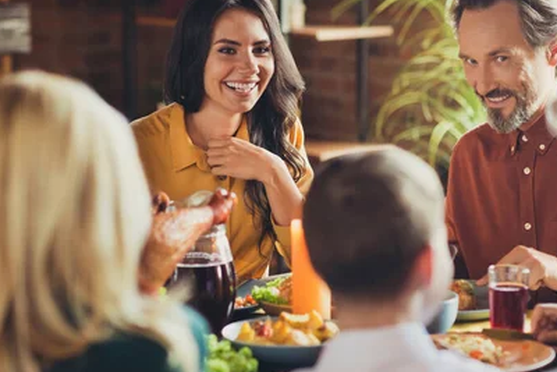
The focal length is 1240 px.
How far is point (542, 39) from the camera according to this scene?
2881 millimetres

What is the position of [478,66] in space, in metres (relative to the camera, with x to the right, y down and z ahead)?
(0.47, -0.28, 2.90)

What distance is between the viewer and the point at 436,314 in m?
2.13

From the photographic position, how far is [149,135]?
293cm

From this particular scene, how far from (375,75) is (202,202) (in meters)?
3.01

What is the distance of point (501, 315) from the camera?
2170mm

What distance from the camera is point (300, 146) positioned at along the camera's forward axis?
3068 mm

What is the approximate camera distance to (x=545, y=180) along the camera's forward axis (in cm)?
285

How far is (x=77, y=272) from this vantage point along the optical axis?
133 centimetres

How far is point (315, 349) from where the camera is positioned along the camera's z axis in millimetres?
1945

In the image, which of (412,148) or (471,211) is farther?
(412,148)

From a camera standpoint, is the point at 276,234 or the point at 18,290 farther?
the point at 276,234

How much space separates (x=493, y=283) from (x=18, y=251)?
3.63ft

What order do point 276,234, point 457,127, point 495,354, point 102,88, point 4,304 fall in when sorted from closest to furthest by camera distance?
point 4,304, point 495,354, point 276,234, point 457,127, point 102,88

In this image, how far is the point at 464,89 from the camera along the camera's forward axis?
4.37 meters

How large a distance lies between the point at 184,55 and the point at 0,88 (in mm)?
1634

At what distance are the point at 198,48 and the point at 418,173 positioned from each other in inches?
62.0

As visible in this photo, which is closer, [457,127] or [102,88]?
[457,127]

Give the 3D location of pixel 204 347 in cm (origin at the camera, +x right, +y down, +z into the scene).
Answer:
(-9, 19, 148)

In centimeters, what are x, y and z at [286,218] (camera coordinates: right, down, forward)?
(2, 7, 279)

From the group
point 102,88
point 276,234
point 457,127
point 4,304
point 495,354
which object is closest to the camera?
point 4,304

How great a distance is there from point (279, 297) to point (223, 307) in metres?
0.19

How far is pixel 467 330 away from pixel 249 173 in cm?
75
